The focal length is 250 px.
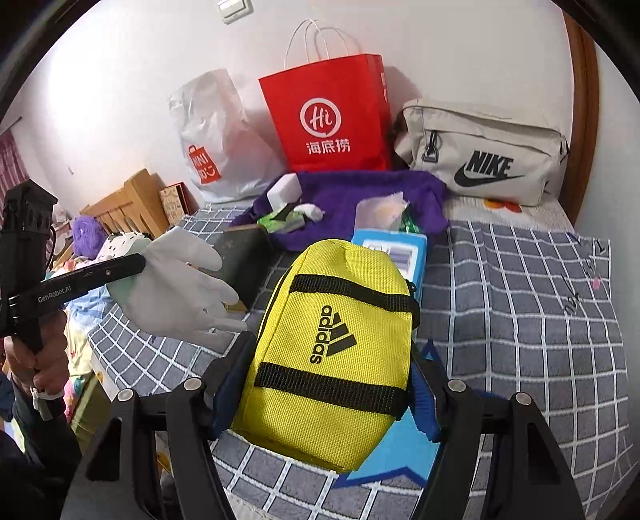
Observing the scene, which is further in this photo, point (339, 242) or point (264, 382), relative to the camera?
point (339, 242)

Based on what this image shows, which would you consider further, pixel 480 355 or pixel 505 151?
pixel 505 151

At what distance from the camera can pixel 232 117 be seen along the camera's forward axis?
16.52 inches

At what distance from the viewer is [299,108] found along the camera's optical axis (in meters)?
0.412

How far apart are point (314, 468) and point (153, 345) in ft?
1.005

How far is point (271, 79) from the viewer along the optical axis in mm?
375

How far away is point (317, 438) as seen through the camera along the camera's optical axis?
2.74 inches

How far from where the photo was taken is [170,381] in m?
0.264

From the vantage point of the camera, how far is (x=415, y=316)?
11.0 centimetres

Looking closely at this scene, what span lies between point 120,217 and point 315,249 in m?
1.526

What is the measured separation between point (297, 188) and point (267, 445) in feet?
1.556

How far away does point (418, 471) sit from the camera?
15.0 centimetres

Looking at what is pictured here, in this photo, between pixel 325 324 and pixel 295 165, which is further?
pixel 295 165

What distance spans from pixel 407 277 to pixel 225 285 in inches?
7.47

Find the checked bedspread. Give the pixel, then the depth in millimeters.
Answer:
(520,311), 224 millimeters

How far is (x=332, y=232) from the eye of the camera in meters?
0.397

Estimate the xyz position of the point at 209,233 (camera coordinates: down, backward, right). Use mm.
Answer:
(-86, -502, -257)

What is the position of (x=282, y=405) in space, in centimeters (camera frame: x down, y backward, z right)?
(4.8, -7.9, -1.6)

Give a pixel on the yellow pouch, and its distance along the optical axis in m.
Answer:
(332, 352), 0.093 m
